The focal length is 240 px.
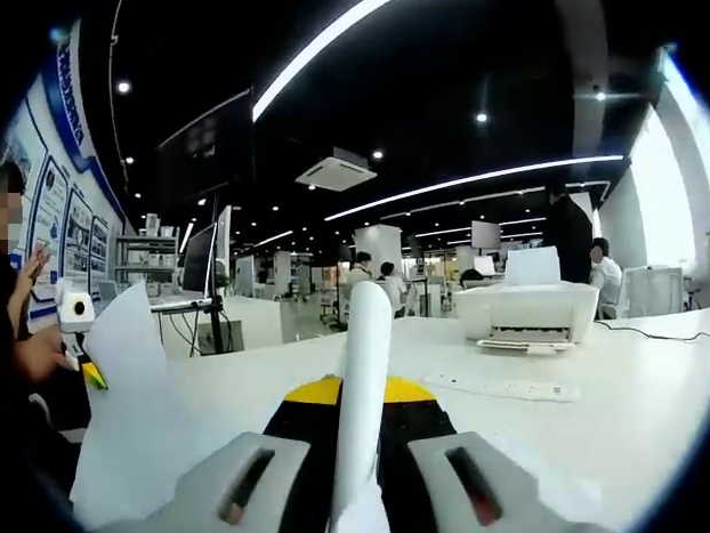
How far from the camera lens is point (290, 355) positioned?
1.951ft

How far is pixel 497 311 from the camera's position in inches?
22.49

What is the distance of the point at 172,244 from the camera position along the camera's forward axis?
3.755 metres

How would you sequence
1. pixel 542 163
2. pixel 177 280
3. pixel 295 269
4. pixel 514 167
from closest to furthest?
1. pixel 542 163
2. pixel 514 167
3. pixel 177 280
4. pixel 295 269

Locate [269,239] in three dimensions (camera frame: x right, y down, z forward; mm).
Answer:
(-1934, -626, 5219)

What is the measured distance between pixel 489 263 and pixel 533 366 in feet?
9.619

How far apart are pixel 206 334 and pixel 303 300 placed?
3634mm

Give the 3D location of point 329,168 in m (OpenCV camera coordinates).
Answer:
(-0.362, -1.378, 3.170)

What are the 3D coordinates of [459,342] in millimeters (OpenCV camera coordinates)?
(304, 223, 630)

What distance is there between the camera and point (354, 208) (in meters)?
5.121

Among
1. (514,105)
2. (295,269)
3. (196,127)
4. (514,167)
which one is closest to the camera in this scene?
(196,127)

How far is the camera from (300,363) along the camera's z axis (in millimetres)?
538

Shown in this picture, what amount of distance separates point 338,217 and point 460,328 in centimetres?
487.2

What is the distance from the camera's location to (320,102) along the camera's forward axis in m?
2.224

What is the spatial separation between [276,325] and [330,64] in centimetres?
252.3

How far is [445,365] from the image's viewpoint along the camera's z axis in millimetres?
472

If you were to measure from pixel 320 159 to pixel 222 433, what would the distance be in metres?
3.264

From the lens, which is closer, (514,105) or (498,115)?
(514,105)

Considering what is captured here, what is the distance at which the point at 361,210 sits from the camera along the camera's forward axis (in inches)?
207.89

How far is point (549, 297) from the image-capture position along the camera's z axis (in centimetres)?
45.7

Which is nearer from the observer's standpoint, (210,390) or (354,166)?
(210,390)

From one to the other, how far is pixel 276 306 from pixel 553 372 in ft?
6.755
